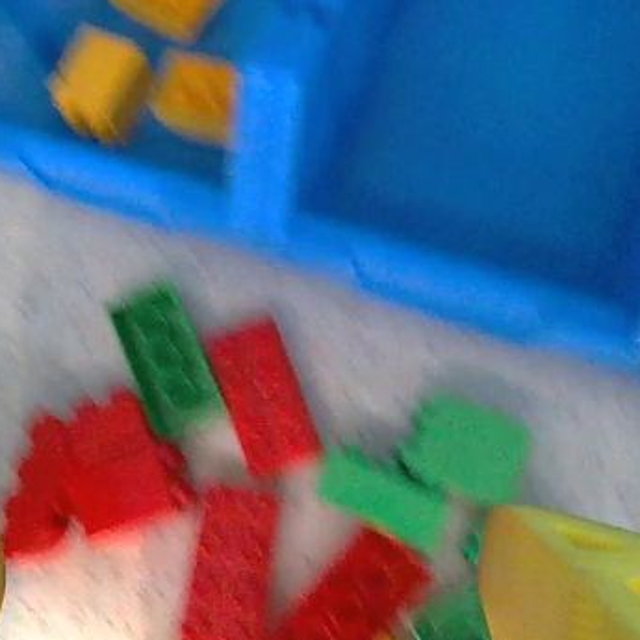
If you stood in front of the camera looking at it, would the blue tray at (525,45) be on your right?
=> no
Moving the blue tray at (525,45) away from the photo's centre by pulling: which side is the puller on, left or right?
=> right
